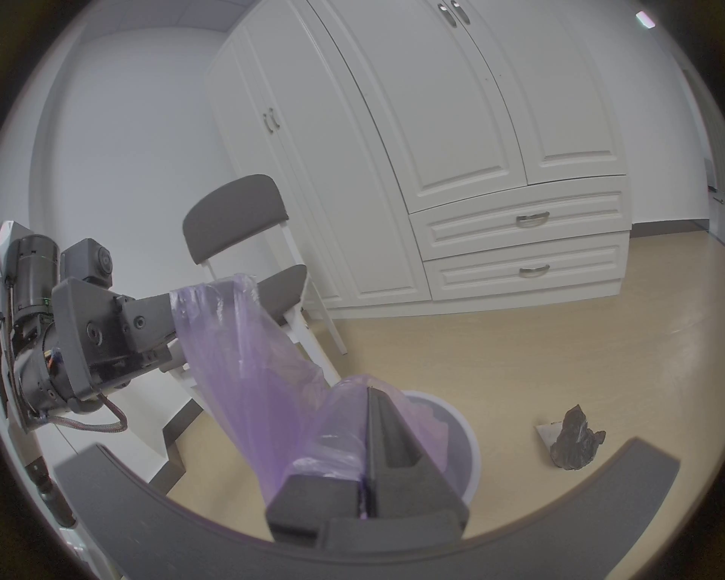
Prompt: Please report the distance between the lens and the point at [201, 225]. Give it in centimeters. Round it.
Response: 54 centimeters, roughly.

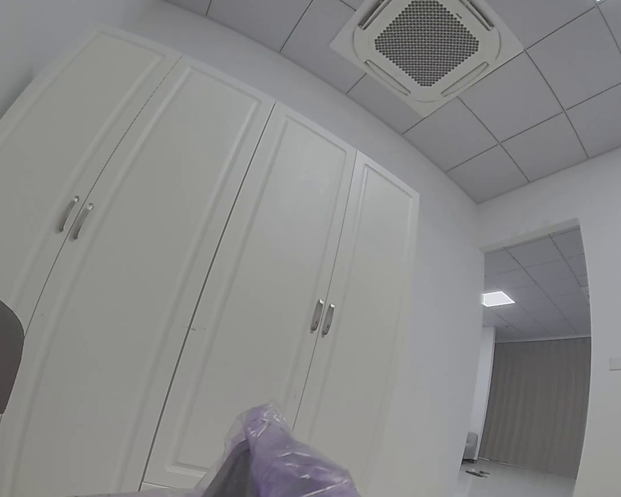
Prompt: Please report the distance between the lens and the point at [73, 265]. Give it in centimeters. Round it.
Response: 61 centimeters, roughly.

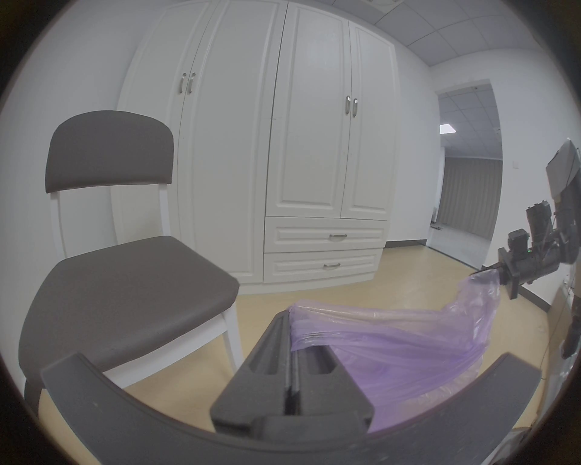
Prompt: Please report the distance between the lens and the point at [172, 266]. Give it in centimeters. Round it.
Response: 25 centimeters, roughly.

